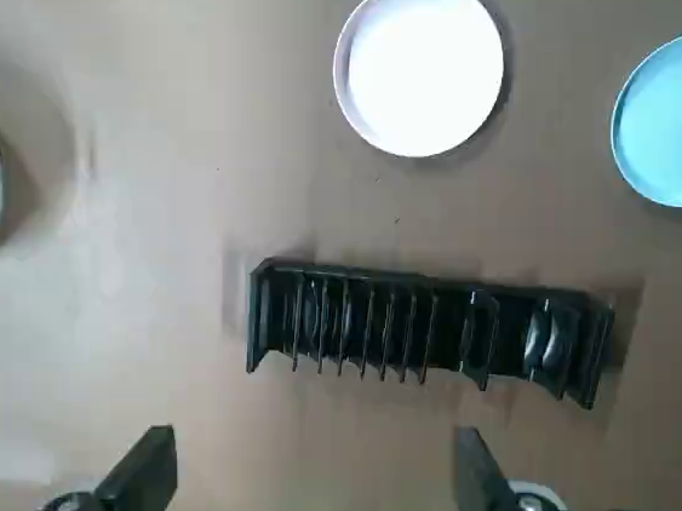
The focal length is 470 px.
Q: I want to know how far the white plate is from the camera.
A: 53.3 cm
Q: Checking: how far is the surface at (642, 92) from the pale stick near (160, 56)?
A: This image doesn't seem to have a pale stick in it.
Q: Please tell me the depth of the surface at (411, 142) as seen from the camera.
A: 55.0 cm
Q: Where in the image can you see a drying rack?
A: (427, 332)
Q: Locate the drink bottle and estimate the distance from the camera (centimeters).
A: I can't answer that: there isn't a drink bottle in the photo.
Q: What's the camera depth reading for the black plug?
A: I can't answer that: there isn't a black plug in the photo.
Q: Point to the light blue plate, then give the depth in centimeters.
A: (681, 120), 52.7 cm
